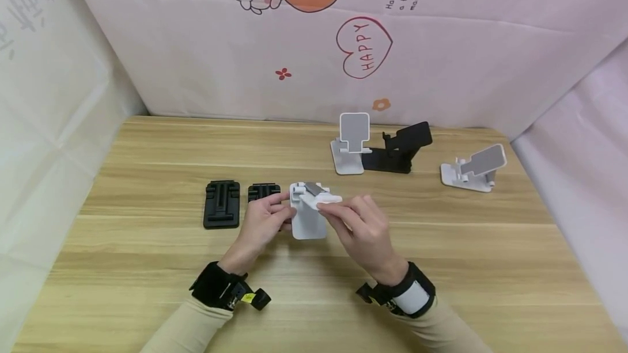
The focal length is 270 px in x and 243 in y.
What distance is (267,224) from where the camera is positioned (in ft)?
1.36

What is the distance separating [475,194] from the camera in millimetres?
665

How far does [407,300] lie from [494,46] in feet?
1.86

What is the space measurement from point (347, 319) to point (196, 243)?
312mm

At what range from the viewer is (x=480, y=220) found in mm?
624

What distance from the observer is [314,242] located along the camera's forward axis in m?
0.55

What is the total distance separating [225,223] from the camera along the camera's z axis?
530mm

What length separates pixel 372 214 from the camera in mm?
366

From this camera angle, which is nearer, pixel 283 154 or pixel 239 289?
pixel 239 289

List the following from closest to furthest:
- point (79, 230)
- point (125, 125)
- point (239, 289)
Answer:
1. point (239, 289)
2. point (79, 230)
3. point (125, 125)

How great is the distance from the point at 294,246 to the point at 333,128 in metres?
0.37

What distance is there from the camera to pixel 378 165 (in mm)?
664

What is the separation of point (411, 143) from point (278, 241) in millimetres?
360

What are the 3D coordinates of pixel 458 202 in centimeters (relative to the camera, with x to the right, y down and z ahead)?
(32.2, 6.4, 64.3)

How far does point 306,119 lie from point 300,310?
505mm

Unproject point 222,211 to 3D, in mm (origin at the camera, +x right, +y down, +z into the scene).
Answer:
(-183, 77, 535)

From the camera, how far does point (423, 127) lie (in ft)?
1.96

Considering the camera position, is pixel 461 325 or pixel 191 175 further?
pixel 191 175

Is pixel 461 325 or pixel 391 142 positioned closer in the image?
pixel 461 325

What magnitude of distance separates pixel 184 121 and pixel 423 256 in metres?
0.66

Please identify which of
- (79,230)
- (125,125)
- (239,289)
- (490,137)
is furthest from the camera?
(490,137)

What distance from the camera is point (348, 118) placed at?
596 millimetres

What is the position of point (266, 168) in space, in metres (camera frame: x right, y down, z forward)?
(-0.112, -0.021, 0.629)
